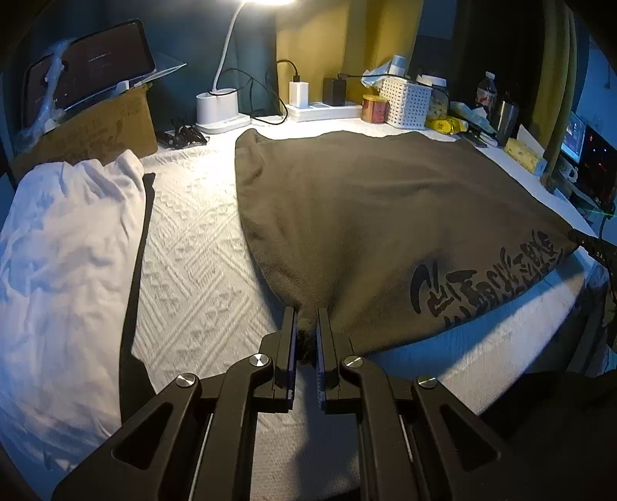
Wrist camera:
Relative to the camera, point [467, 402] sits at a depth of 112 millimetres.
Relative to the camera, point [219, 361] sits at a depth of 133 millimetres.
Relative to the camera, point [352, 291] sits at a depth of 149 millimetres.
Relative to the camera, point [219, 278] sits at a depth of 175 millimetres.
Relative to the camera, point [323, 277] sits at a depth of 152 millimetres.
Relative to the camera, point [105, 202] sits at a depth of 203 millimetres.
